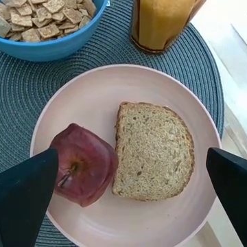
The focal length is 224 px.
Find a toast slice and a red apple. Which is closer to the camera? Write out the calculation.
Toast slice: pixel (152, 151), depth ≈ 23.2 cm
Red apple: pixel (81, 164), depth ≈ 16.7 cm
Comparison: 16.7 < 23.2
Closer to the camera: red apple
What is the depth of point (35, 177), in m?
0.08
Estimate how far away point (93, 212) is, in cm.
22.1
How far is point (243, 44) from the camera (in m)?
0.32
